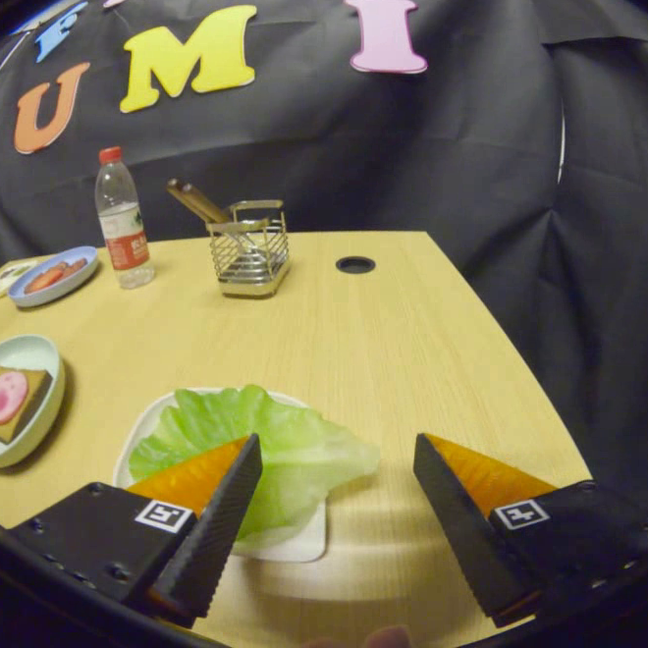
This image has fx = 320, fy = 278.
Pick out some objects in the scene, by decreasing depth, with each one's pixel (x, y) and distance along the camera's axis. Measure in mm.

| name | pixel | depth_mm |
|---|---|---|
| metal wire basket | [249, 251] | 368 |
| plastic water bottle | [118, 209] | 330 |
| green lettuce leaf | [305, 456] | 160 |

